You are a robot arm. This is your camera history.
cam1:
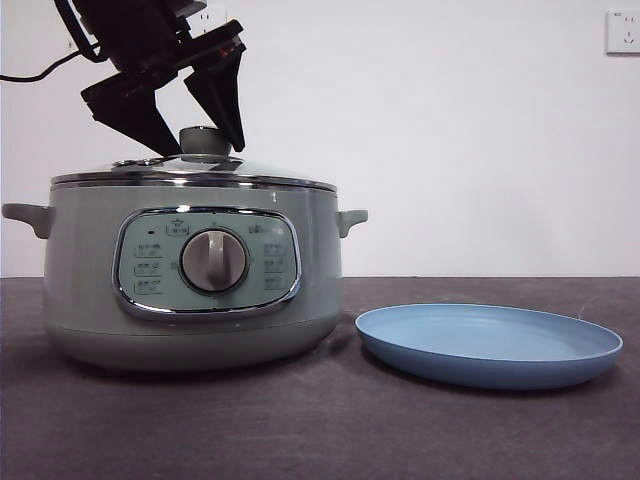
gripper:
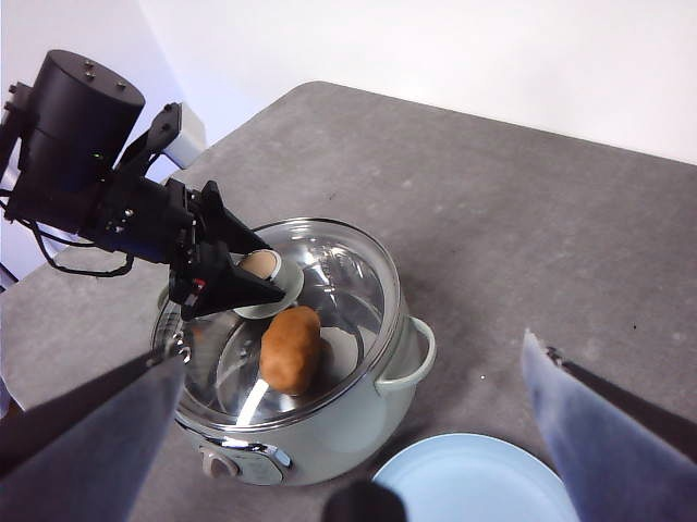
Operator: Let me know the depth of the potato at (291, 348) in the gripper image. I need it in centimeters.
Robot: 46.7 cm
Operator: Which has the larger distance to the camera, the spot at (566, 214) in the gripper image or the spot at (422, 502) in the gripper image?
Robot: the spot at (566, 214) in the gripper image
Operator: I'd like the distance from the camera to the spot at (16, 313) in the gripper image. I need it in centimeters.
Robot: 74.3 cm
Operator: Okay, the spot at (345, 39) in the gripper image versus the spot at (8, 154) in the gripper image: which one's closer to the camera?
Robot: the spot at (8, 154) in the gripper image
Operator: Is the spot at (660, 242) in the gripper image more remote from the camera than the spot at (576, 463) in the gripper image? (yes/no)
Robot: yes
